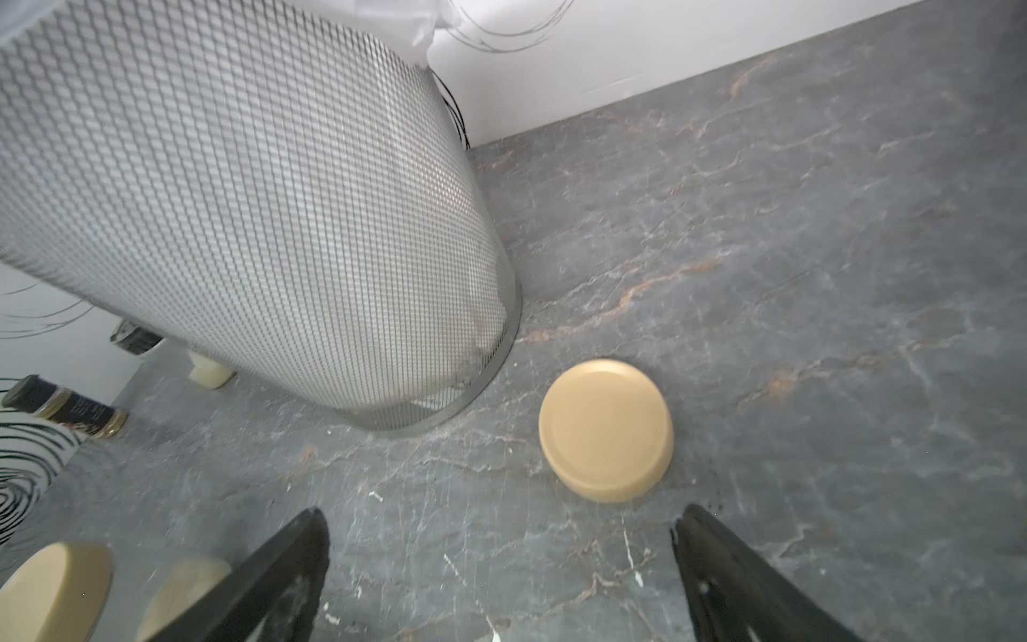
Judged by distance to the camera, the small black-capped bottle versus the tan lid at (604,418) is farther.
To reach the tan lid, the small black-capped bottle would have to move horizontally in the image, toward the right.
